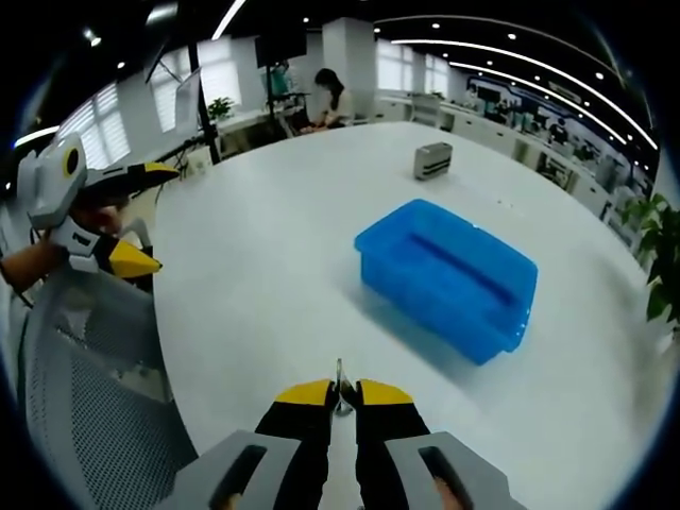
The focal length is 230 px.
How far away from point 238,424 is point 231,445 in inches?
5.07

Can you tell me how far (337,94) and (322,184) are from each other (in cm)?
188.3

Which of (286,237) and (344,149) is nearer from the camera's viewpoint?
(286,237)

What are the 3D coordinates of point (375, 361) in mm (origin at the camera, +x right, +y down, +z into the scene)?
(28, 77, 179)

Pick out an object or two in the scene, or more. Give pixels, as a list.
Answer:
- tweezers (341, 375)

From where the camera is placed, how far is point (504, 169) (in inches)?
20.56

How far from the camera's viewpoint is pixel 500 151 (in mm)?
1673

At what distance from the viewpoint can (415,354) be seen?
0.593 feet

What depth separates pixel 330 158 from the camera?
1.637 feet

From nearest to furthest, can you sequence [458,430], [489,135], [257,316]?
[458,430] → [257,316] → [489,135]

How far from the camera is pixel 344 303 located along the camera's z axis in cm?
22.0

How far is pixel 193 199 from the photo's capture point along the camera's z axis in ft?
1.34

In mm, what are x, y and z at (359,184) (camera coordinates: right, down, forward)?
(32, -161, 394)

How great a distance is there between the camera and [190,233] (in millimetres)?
317

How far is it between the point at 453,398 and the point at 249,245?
293 millimetres

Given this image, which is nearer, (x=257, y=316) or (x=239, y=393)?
(x=239, y=393)

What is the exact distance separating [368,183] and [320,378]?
13.69 inches

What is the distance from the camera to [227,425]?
0.14 m
